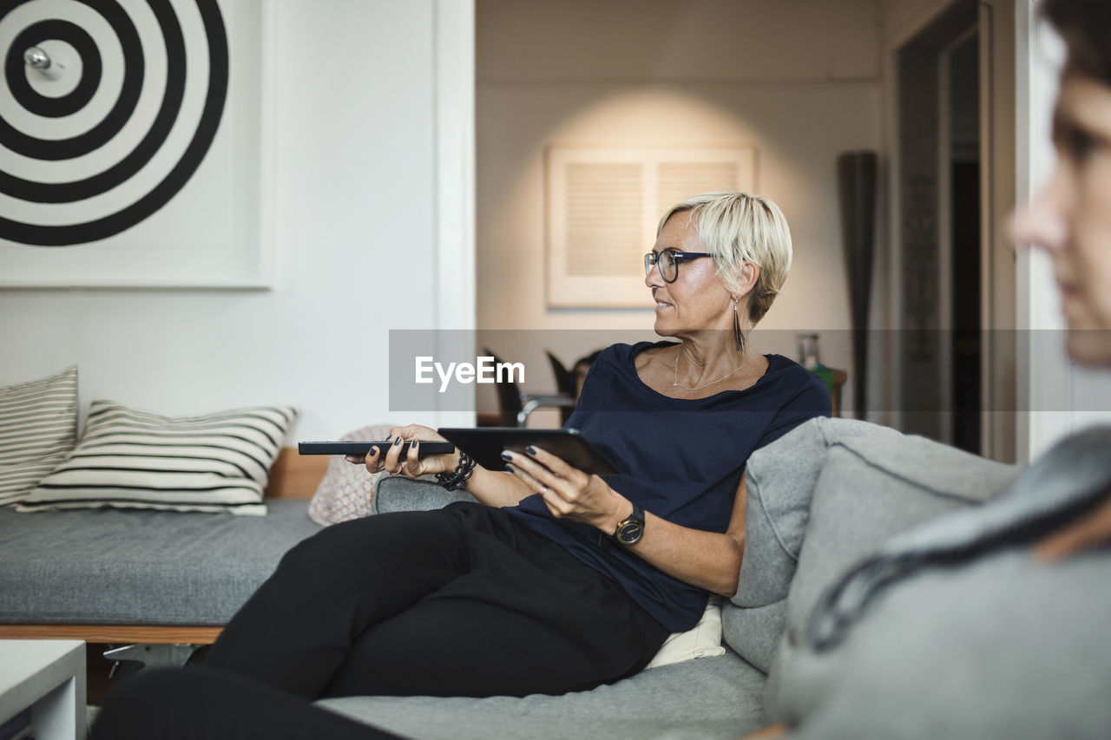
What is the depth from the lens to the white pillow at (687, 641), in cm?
126.0
